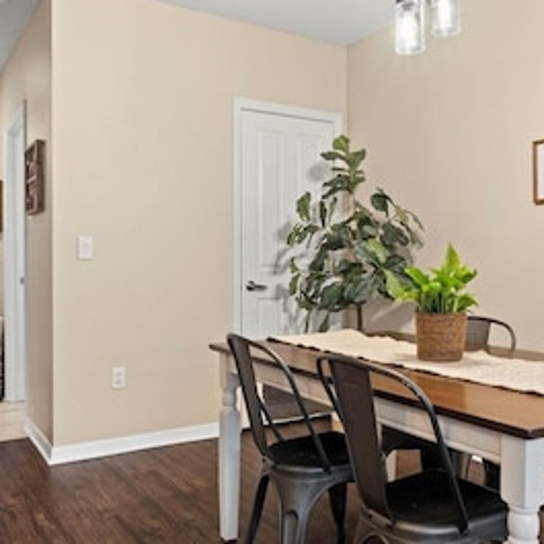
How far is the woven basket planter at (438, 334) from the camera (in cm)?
214.1
